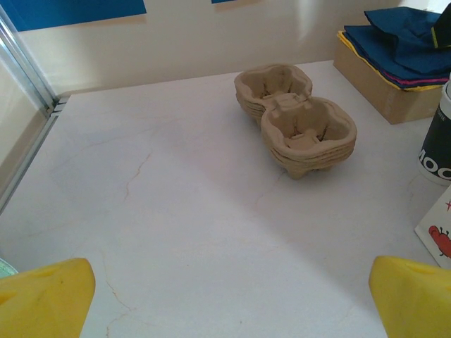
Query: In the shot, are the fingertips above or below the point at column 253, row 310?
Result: Above
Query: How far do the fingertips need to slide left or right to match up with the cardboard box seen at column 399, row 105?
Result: 25.1 cm right
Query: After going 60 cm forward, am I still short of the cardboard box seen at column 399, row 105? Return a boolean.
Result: False
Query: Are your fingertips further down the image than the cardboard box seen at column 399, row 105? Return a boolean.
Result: True
